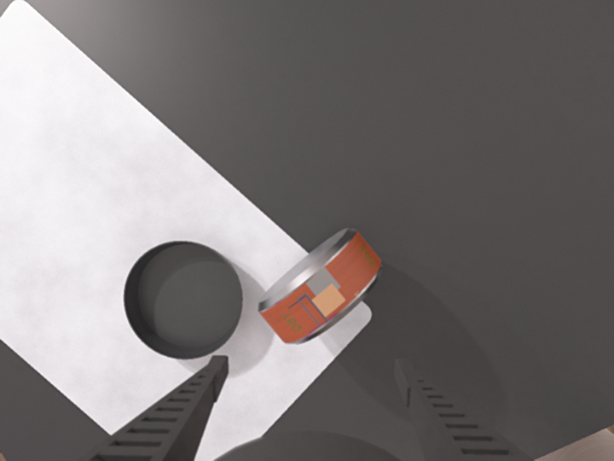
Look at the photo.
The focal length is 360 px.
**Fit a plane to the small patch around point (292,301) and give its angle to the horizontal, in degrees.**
17

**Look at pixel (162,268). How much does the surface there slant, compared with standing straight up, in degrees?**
90

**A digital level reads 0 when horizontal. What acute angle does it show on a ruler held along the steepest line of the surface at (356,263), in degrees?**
44

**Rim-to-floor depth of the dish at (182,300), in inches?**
0.6

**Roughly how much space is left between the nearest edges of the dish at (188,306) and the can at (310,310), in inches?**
0.8

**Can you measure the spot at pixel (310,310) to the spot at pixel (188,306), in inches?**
5.2

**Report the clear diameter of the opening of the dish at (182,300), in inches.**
3.5

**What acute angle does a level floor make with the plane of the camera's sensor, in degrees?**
5

